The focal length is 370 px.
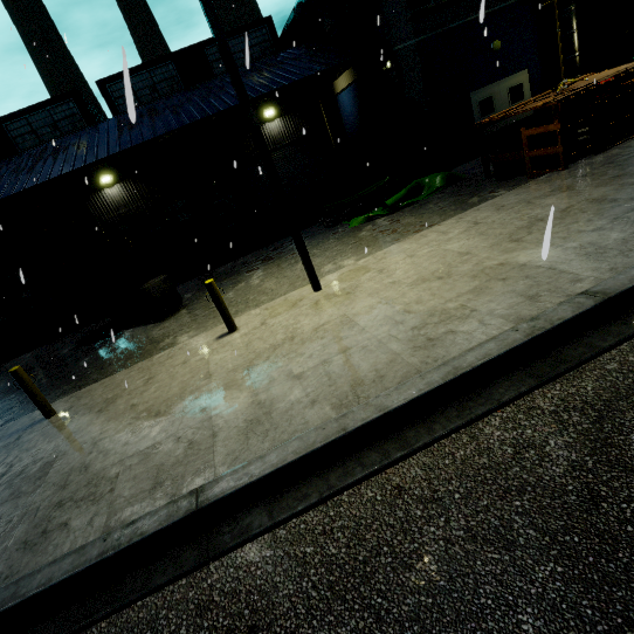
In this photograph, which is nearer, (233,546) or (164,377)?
(233,546)

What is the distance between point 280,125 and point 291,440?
21.0 m

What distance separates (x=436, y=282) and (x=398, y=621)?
16.3 ft

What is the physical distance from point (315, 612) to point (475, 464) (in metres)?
1.78

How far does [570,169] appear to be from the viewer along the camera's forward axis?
9655mm

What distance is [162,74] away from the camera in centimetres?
2137

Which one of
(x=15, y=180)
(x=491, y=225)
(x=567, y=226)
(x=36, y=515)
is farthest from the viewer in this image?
(x=15, y=180)

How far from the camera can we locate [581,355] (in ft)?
13.4

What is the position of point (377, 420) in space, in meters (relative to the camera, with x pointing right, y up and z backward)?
(0.62, -1.09, -3.98)

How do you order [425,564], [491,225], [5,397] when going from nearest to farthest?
[425,564] < [491,225] < [5,397]

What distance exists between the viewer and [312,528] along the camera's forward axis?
3379mm

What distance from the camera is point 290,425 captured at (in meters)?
4.38

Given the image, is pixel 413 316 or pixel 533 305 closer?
pixel 533 305

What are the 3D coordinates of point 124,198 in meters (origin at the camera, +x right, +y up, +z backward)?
(-10.50, 6.46, -19.83)

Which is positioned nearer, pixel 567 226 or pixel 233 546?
pixel 233 546

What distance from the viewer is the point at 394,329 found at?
5.55 m

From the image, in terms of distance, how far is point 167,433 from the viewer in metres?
5.17

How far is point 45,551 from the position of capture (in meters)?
3.88

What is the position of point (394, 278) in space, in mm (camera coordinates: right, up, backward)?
(1478, 731, -7307)

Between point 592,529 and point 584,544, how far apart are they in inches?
5.4

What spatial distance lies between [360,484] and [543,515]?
1.48m

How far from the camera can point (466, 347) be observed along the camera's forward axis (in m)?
4.54

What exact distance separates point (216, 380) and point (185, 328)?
437 cm
